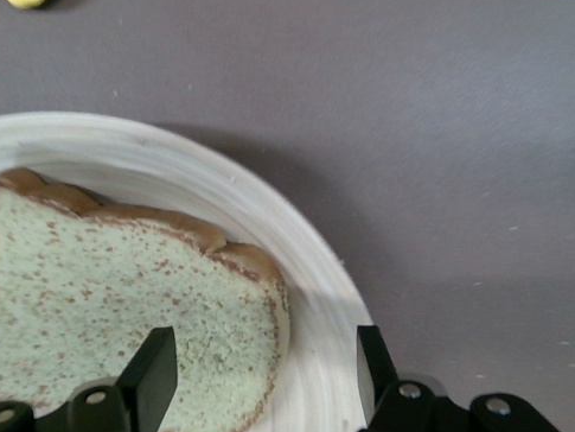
Q: how far is the bread near [88, 274] in front of gripper along the direction its pointing
Use centimeters. No need to be exact.
A: 4 cm
Q: Side offset from my fingertips to the plate near [131, 162], in centimeters? No need to be exact.
A: left: 6 cm
Q: Would the jaws have to travel up or down in the wrist-cam image to be aimed directly at the bread near [88, 274]?
A: up
Q: How far across, left or right, is the bread near [88, 274] from the jaws, in centimeters? No need to be exact.
A: left: 8 cm
Q: How far ahead along the tool axis is the plate near [131, 162] from the TCP, in centimeters? No need to be exact.
A: 5 cm
